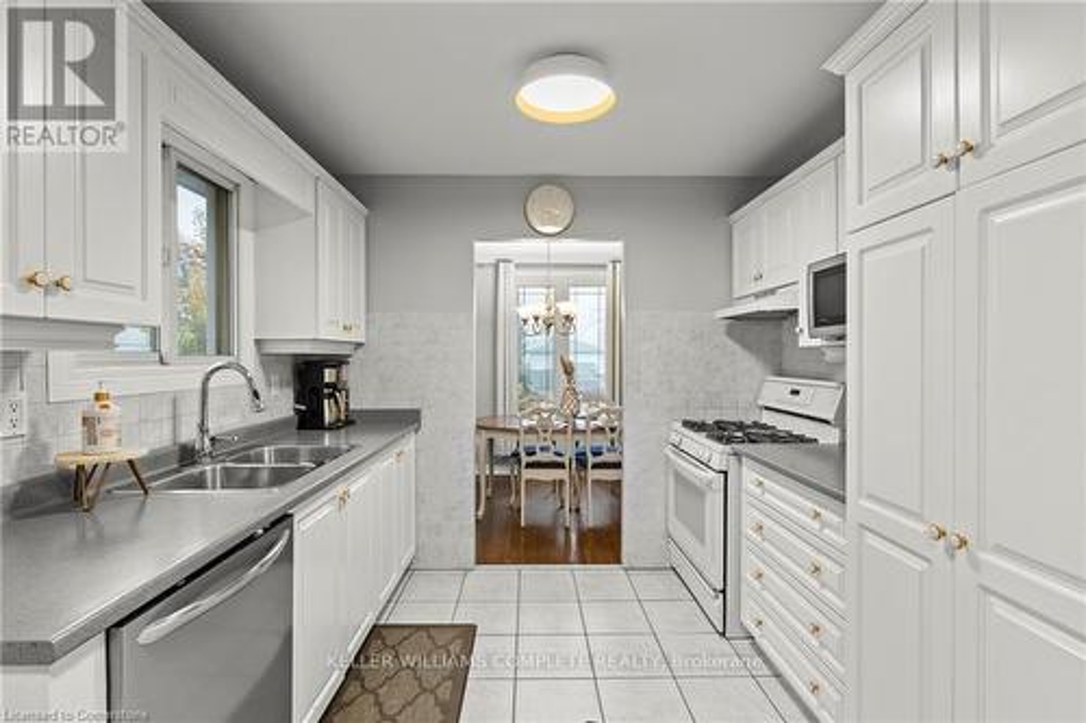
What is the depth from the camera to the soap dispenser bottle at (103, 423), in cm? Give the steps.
Edge pixels: (100, 385), (100, 452)
Actual size across the view: about 17.9 cm
Apparent size = 452 - 385 = 67 px
Focal length: about 580 px
Depth = focal length * actual size / apparent size = 580 * 17.9 / 67 = 155.0 cm
